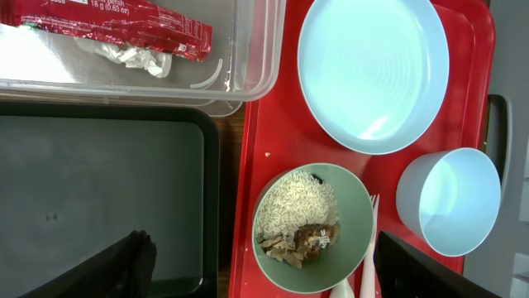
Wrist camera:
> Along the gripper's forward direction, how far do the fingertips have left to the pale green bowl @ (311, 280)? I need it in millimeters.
102
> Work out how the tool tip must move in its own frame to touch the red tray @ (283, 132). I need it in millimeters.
19 to the right, 30 down and 179 forward
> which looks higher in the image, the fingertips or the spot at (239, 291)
the fingertips
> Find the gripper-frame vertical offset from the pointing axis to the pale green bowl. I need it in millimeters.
149 down
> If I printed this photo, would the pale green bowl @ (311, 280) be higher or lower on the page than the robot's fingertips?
lower
